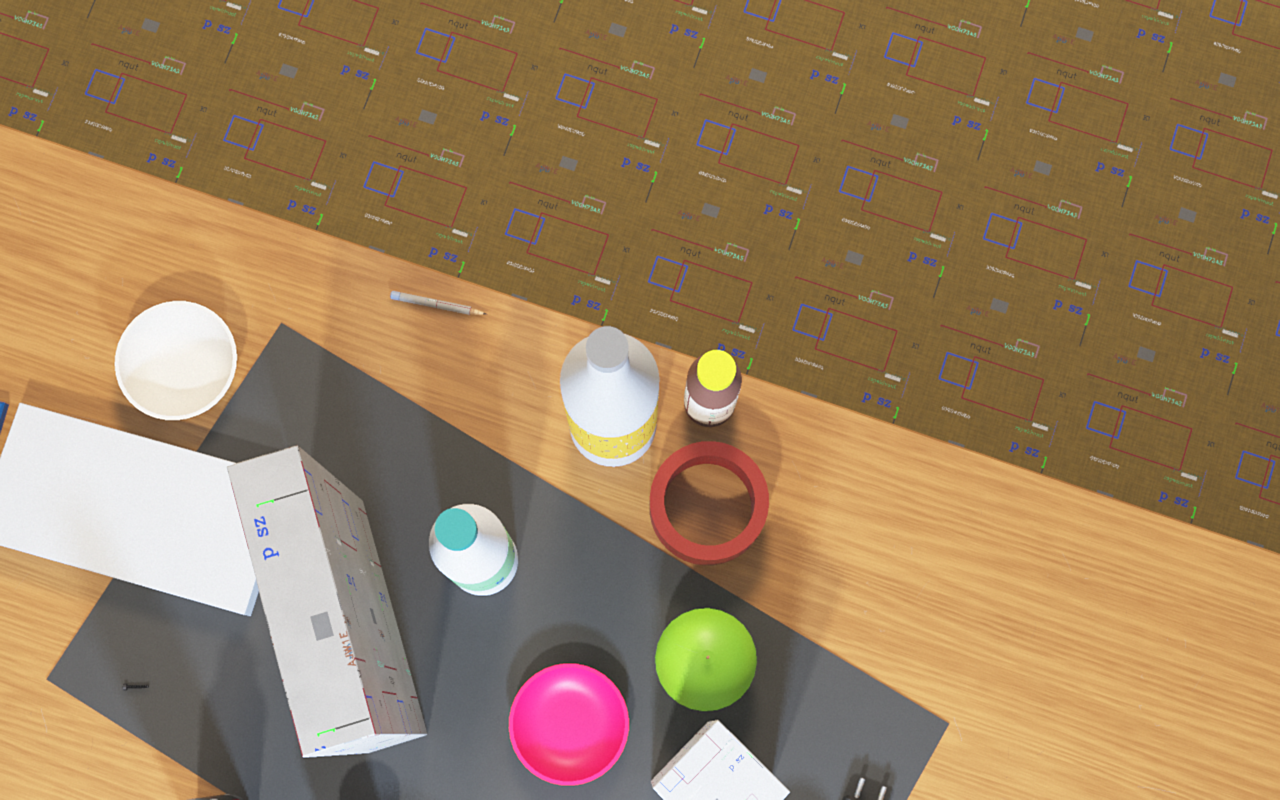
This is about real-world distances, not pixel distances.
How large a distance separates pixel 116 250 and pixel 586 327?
422 millimetres

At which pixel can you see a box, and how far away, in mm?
(325, 606), 1187 mm

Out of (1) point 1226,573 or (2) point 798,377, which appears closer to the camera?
(1) point 1226,573

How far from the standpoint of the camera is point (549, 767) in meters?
1.443

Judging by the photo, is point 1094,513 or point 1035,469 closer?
point 1094,513

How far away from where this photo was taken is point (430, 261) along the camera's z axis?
8.010 feet

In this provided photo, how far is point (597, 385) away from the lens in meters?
1.276

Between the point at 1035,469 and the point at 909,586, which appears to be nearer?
the point at 909,586

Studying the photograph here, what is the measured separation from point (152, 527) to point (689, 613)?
458 mm

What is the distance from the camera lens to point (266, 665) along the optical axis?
57.87 inches

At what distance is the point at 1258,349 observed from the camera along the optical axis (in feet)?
7.937

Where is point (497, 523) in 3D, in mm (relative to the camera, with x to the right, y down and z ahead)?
(-110, 96, 1347)

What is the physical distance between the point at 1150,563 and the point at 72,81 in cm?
171.0

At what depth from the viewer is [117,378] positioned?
4.870 feet

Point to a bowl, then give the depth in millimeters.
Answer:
(175, 360), 1517 millimeters

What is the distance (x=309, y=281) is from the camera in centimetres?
153.5

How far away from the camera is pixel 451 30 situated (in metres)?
2.507

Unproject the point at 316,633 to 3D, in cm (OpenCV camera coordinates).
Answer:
(-22.0, 15.9, 118.3)

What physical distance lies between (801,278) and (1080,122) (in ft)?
1.520
